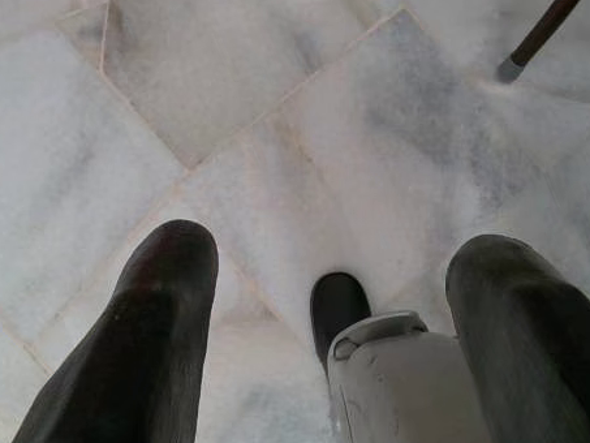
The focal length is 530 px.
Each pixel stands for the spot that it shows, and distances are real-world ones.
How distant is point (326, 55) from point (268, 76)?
75 mm

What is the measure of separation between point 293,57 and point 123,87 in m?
0.213

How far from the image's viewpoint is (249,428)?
621 mm

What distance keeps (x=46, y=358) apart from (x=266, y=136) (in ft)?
1.237

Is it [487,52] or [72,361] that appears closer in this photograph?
[72,361]

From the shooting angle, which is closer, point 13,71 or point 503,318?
point 503,318

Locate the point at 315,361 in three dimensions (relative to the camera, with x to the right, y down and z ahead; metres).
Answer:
(0.024, 0.165, 0.624)

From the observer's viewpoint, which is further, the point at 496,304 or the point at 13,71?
the point at 13,71

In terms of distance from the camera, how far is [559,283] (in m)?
0.080

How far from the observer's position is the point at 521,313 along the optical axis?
0.075 metres

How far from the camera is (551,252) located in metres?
0.635

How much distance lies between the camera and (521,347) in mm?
74

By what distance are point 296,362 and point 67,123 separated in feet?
1.324

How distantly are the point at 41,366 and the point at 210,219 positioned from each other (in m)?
0.270

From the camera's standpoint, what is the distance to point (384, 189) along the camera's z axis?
0.641 metres

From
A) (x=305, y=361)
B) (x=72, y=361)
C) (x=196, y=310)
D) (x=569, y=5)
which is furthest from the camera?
(x=305, y=361)

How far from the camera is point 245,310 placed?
0.632 metres

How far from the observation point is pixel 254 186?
64.3 centimetres

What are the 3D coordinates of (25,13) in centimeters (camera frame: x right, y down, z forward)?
(-33.8, -26.0, 66.5)

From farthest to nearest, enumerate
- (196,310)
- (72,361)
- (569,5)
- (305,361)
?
(305,361)
(569,5)
(196,310)
(72,361)

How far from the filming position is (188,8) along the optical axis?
2.166 feet

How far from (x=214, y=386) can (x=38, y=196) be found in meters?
0.315

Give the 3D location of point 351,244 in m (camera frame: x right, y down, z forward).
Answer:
(0.066, 0.027, 0.636)
